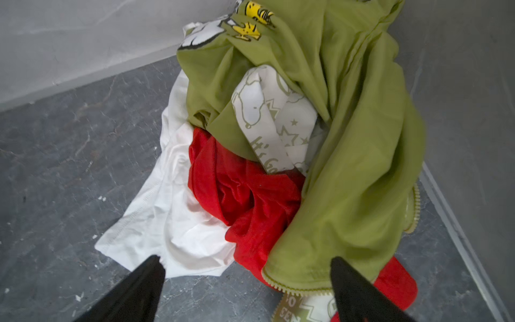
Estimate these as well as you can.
Query: If the hand keeps moving straight where it points, how far until the fingertips are level with the olive-green cloth at (356,167)? No need to be exact. Spell it out.
Result: Seven centimetres.
Query: If the hand keeps moving straight where it points, how far until the fingertips are level with the white cloth at (167,217)? No need to be exact. Spell it out.
Result: Thirteen centimetres.
Query: If the hand keeps moving straight where it points, how far until the fingertips are level with the red cloth at (245,192)? No need to be exact. Spell it out.
Result: Eleven centimetres.
Query: how far sideways is the white cloth at (167,217) from the tool tip
No need to be exact. Spell it out.
Result: Left eleven centimetres.
Query: how much do we translate the arm in the plane perpendicular to the gripper's axis to target the olive-green cloth at (356,167)
No need to be exact. Spell it out.
Result: Right ten centimetres, up one centimetre.
Query: Can you confirm the jaws are lined up with the red cloth at (245,192) to within 2 centimetres? (yes/no)
Result: No.
